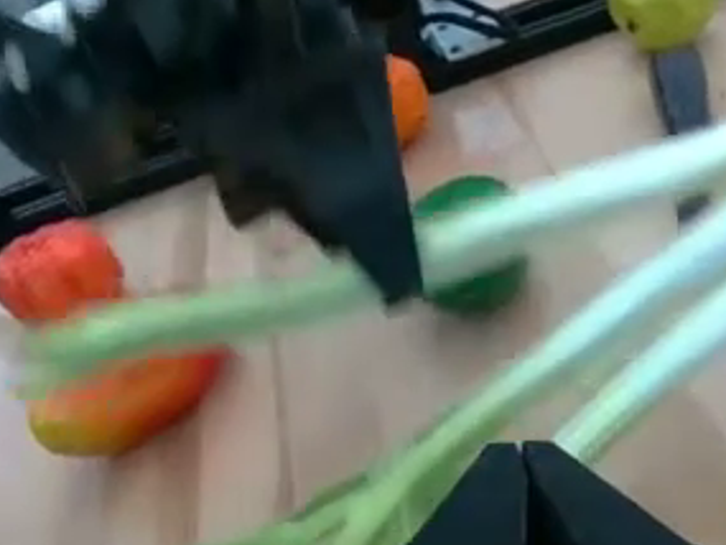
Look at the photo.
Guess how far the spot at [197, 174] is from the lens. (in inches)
Approx. 26.1 in
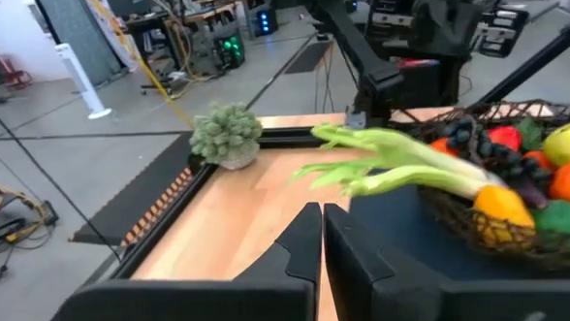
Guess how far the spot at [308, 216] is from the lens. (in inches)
Approx. 3.7 in
